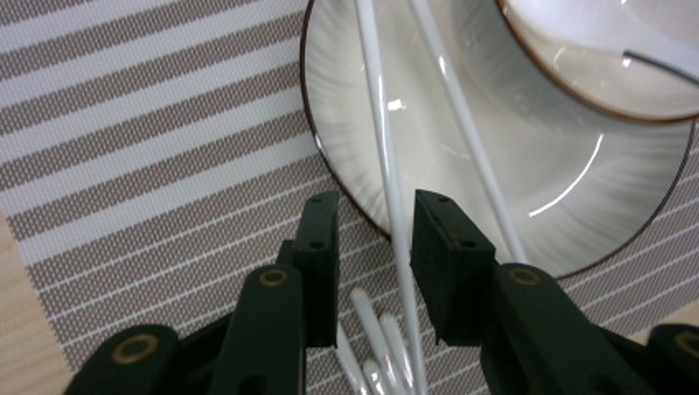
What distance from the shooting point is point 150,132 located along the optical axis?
161 mm

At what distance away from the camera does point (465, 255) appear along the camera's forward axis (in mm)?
73

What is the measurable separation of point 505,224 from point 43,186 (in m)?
0.21

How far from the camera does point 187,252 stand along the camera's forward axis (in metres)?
0.16

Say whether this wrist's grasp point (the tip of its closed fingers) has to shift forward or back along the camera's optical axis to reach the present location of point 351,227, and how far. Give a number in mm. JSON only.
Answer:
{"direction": "forward", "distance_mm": 58}

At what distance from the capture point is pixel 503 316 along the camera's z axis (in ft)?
0.21

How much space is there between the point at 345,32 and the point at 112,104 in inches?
4.32

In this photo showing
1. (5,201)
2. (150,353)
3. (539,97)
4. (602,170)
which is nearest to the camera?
(150,353)

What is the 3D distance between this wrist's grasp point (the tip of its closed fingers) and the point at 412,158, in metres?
0.07

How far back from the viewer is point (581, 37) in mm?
146

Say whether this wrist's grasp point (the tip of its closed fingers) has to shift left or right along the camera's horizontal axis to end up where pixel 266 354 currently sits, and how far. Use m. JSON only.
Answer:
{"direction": "left", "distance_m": 0.022}

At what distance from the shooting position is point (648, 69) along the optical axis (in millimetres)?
131

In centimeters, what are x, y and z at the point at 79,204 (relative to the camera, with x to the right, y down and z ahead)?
(-11.9, 0.3, 15.7)

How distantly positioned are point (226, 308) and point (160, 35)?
129mm

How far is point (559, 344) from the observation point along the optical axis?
0.175 feet

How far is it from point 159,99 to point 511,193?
0.567ft

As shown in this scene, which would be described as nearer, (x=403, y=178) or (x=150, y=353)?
(x=150, y=353)

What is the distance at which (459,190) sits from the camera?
0.570ft

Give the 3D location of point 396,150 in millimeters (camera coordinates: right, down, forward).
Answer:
(22, -23, 171)

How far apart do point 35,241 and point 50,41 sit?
0.289ft

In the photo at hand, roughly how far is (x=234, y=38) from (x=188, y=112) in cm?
4.1

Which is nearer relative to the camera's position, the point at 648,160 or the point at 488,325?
the point at 488,325

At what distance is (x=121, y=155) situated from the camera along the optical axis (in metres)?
0.16

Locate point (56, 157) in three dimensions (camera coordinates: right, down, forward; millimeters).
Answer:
(-129, -18, 156)

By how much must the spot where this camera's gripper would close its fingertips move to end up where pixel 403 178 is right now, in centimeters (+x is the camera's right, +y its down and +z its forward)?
(1.5, -1.7, 5.5)

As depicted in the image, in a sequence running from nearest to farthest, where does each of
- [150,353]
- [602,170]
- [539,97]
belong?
[150,353]
[539,97]
[602,170]
